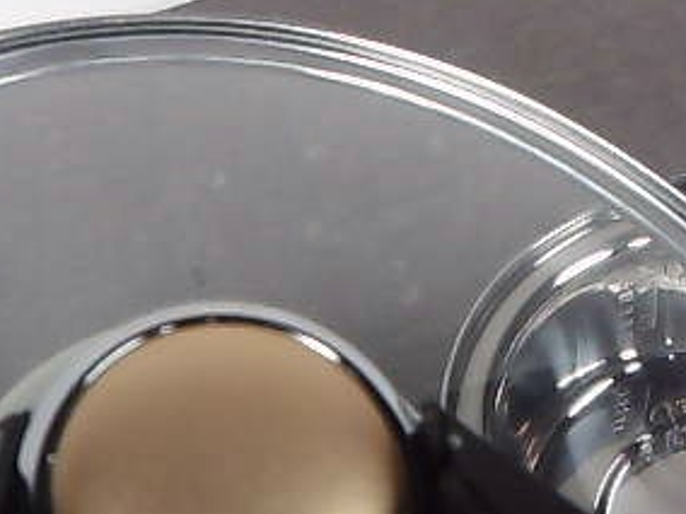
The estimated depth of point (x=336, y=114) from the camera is 28.1 in.
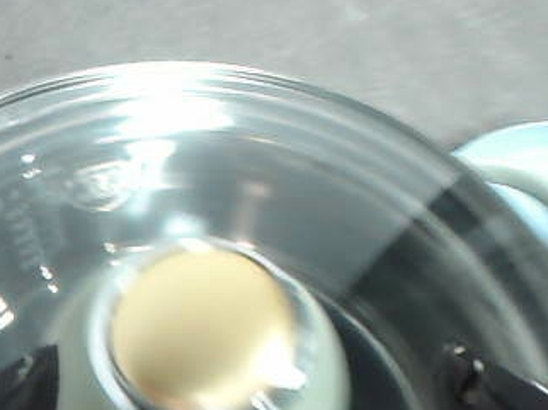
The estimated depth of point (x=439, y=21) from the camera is 19.3 in.
